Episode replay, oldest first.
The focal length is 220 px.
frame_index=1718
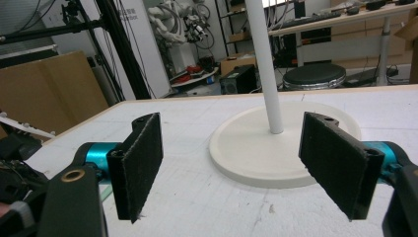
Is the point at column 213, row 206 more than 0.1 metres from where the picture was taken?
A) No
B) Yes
B
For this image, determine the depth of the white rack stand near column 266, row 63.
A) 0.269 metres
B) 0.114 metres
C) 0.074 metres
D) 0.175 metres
A
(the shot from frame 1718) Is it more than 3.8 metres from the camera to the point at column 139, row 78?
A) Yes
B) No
B
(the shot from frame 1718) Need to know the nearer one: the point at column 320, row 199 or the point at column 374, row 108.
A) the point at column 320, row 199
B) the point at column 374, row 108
A
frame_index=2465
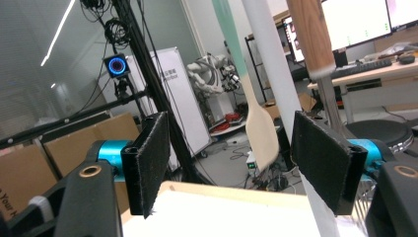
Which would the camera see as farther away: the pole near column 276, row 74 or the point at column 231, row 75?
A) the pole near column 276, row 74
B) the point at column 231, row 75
B
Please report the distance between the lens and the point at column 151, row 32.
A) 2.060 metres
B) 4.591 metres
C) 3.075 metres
C
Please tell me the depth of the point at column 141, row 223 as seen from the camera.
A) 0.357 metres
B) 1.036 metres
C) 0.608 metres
C
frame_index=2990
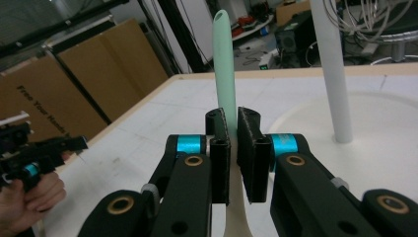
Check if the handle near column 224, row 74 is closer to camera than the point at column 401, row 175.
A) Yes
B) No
A
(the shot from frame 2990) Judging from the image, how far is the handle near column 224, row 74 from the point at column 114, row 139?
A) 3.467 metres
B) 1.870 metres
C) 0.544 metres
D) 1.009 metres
C
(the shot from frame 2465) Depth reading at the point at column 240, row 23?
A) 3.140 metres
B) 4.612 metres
A
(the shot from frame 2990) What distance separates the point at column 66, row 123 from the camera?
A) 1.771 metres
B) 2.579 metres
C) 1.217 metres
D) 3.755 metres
A
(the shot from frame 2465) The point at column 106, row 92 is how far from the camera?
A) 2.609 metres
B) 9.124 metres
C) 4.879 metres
A
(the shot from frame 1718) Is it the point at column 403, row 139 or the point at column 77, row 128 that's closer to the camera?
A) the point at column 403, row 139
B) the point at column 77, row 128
A
